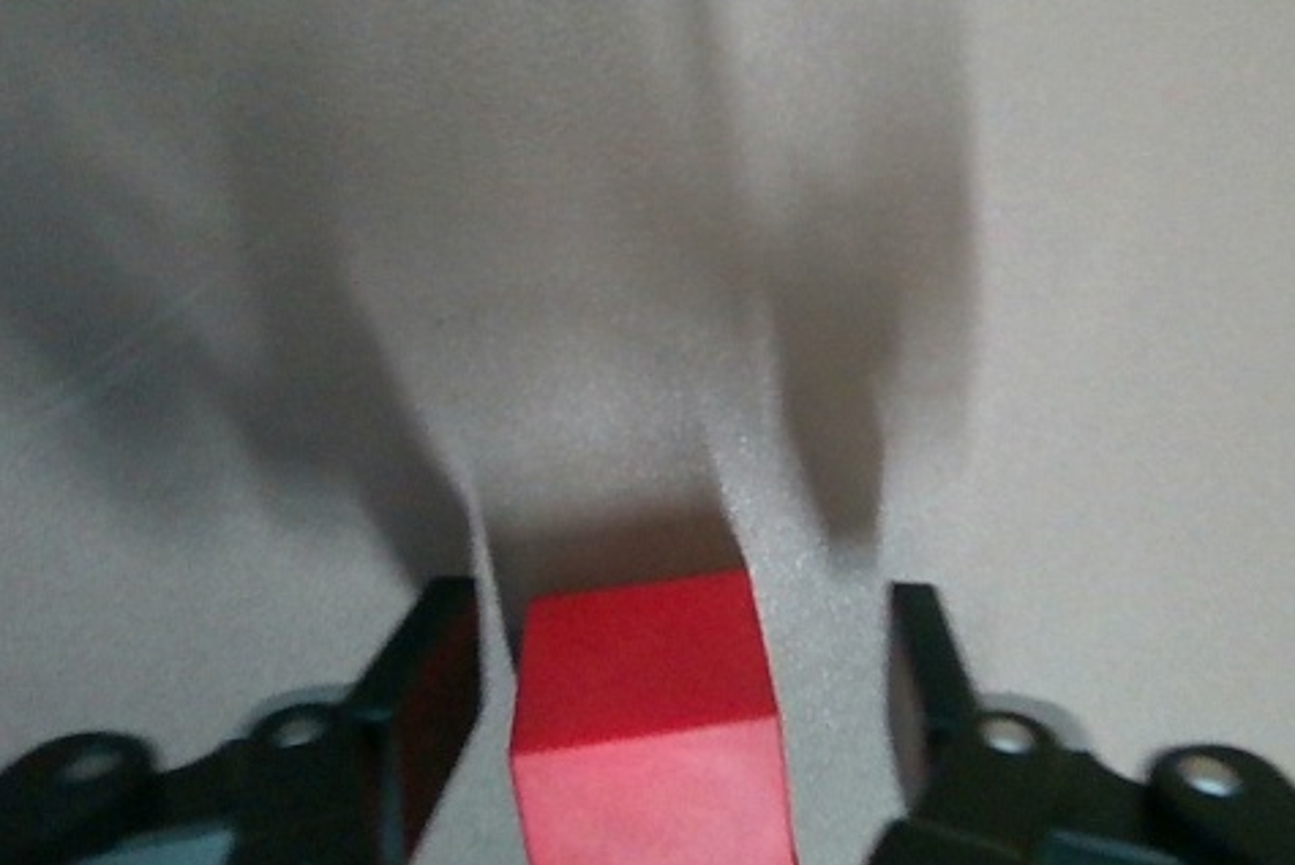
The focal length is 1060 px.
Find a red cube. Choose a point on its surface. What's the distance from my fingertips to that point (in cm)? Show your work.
Where the fingertips would meet: at (683, 676), depth ≈ 16.4 cm
Red cube: at (647, 743), depth ≈ 12.8 cm
Forward = object depth − fingertip depth = 12.8 − 16.4 = -3.6 cm
Right of the fingertips ≈ -0.2 cm
Down from the fingertips ≈ -0.5 cm
Total distance = √(forward² + right² + down²) = √((-3.6)² + (-0.2)² + (-0.5)²) = 3.6 cm
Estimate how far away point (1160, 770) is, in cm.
10.6
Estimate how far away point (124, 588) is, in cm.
15.5
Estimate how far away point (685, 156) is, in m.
0.144
